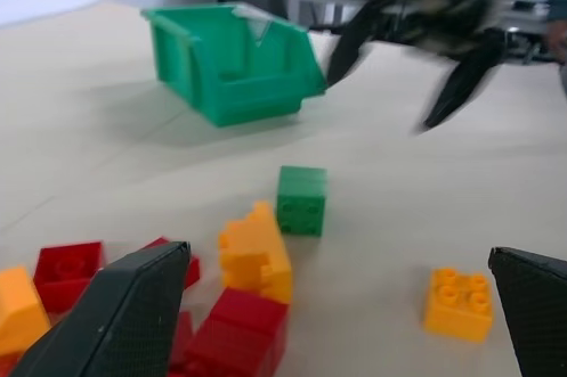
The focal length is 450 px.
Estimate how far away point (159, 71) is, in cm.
48.3
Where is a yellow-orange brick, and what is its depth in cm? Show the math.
Location: (460, 312)
Edge pixels: (427, 297), (492, 311)
Span in the image = sqrt((492 - 427)**2 + (311 - 297)**2) = 66 px
Real span ~ 3.2 cm
Distance = focal length * real span / span in the image = 450 * 3.2 / 66 = 21.8 cm
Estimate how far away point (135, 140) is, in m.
0.38
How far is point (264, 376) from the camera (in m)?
0.18
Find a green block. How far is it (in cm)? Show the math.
Location: (302, 185)
Edge pixels: (278, 199), (324, 202)
Span in the image = sqrt((324 - 278)**2 + (202 - 199)**2) = 46 px
Real span ~ 2.9 cm
Distance = focal length * real span / span in the image = 450 * 2.9 / 46 = 28.4 cm
